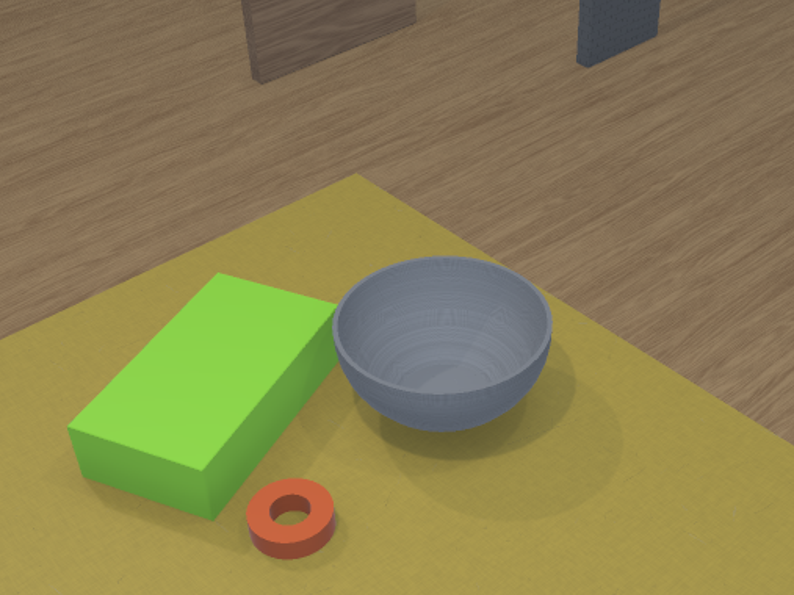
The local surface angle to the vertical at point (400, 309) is 26°.
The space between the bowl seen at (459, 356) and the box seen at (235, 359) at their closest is 2.2 cm.
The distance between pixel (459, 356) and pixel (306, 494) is 20.9 cm.
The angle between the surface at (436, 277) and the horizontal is 81°.
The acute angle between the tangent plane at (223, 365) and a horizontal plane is 0°.
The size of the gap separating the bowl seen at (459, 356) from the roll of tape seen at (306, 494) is 7.5 cm.
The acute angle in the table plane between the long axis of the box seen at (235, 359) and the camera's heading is 28°.
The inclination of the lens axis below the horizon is 38°.
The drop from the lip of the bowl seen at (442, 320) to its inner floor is 8.2 cm.
